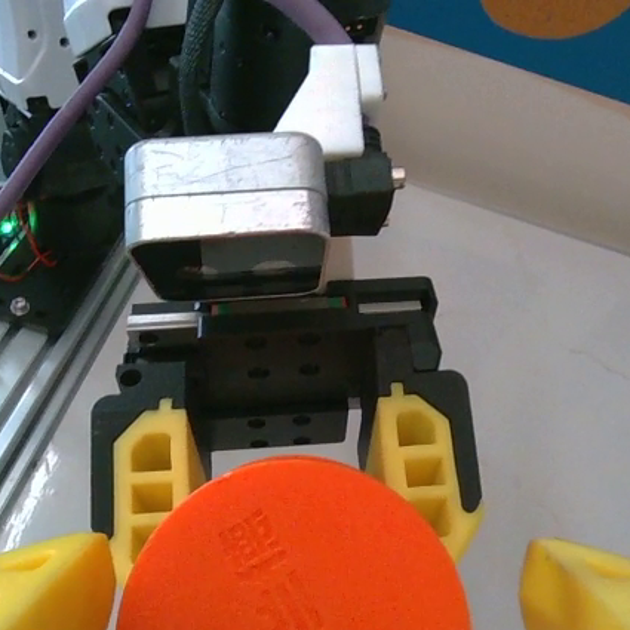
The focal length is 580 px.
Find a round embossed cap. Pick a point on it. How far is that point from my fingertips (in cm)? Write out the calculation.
Where the fingertips would meet: at (318, 564), depth: about 9.4 cm
Round embossed cap: at (291, 593), depth: about 7.8 cm
Forward = object depth - fingertip depth = 7.8 - 9.4 = -1.6 cm
Right of the fingertips: about -0.4 cm
Down from the fingertips: about -0.2 cm
Distance = sqrt(forward^2 + right^2 + down^2) = sqrt((-1.6)^2 + (-0.4)^2 + (-0.2)^2) = 1.7 cm
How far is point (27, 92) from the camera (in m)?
0.354
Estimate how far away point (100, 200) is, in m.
0.440
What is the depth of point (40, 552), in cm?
8.3
